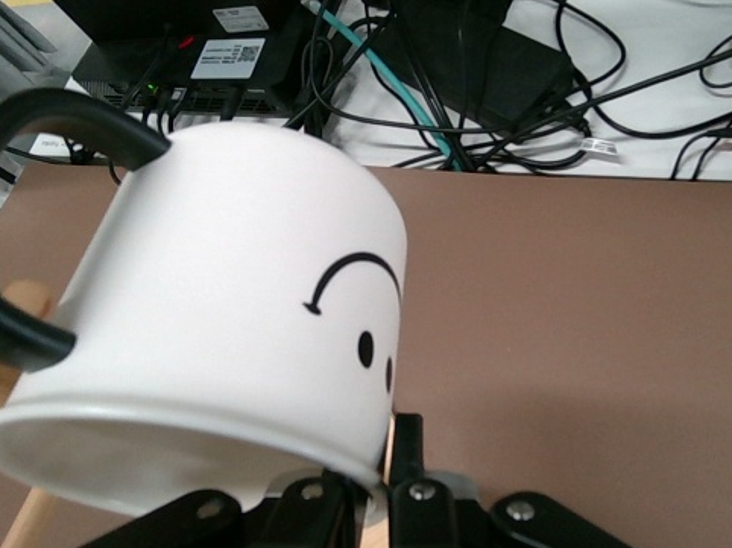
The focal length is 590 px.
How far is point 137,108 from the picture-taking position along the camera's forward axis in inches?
26.17

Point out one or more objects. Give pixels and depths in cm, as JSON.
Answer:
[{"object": "cup", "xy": [217, 333], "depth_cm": 12.5}]

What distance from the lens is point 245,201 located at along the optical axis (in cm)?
14.2

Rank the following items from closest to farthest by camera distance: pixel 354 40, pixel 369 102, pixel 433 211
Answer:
pixel 433 211 < pixel 354 40 < pixel 369 102

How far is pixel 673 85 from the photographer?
47.5cm

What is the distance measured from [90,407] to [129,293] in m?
0.03

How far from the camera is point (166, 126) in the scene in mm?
627

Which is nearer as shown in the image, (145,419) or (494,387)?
(145,419)

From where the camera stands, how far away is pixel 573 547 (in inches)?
3.91

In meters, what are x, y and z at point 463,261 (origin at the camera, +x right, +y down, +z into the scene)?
(0.078, -0.010, 0.464)

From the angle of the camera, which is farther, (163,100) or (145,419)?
(163,100)

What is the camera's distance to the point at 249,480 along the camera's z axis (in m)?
0.18

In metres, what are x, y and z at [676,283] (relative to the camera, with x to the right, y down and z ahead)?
(0.222, 0.007, 0.403)

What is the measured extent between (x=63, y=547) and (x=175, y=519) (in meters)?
0.44

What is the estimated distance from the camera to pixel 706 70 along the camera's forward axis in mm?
468

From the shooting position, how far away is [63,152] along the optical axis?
68.2 centimetres

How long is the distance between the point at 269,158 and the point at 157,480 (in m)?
0.10
